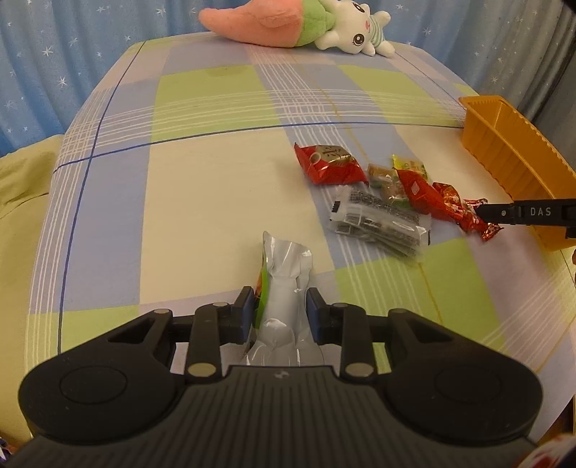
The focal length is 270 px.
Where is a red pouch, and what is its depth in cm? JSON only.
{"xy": [327, 165], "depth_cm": 21.5}
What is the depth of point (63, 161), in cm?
23.7
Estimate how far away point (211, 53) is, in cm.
39.5
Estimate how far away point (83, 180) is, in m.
0.22
